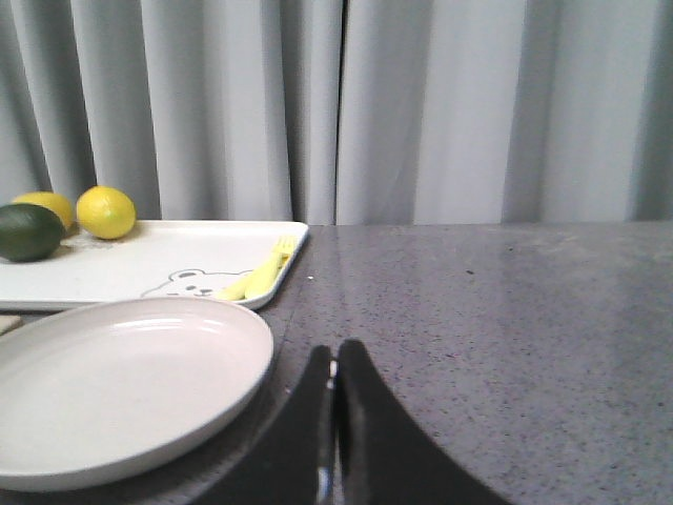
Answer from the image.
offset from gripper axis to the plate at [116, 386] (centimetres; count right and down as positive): -14.3, 13.6
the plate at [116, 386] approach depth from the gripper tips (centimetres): 18.6
